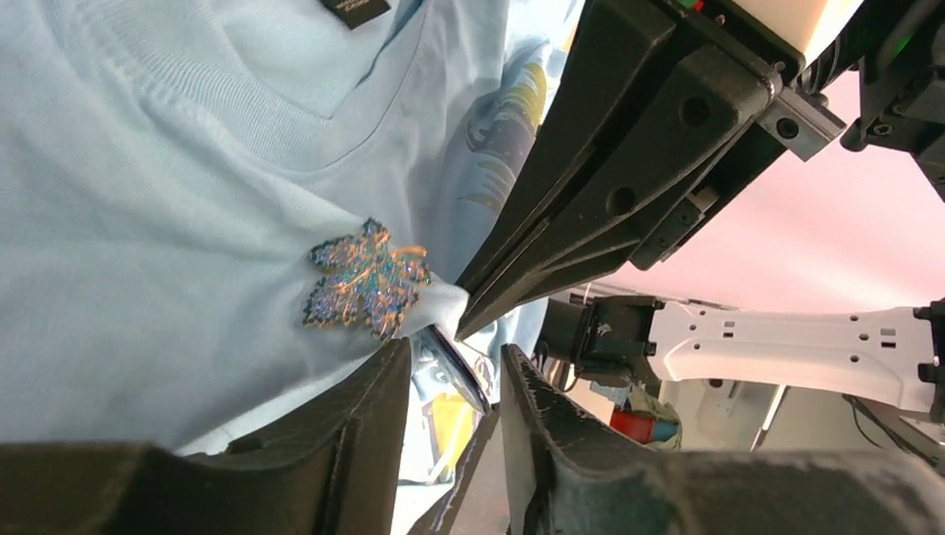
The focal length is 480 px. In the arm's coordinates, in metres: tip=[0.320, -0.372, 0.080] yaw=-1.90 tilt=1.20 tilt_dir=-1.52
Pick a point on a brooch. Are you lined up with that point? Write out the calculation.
Brooch: pixel (366, 292)
Where the gripper would land if it went straight down: (388, 331)
Error right in the picture ~ 0.004 m
Error up in the picture ~ 0.011 m
Picture right, in the arm's axes = (cos(yaw), sin(yaw)) = (cos(-1.90), sin(-1.90)) = (-0.323, -0.946)
Picture up, in the arm's axes = (-sin(yaw), cos(yaw)) = (0.946, -0.323)
Move = error right * picture right + error up * picture up = 0.004 * (-0.323, -0.946) + 0.011 * (0.946, -0.323) = (0.009, -0.007) m
New position = tip + move = (0.320, -0.372) + (0.009, -0.007) = (0.329, -0.379) m
Distance to move = sqrt(0.009**2 + (-0.007)**2) = 0.011 m
Lined up (within 0.02 m)? 0.011 < 0.02, so yes
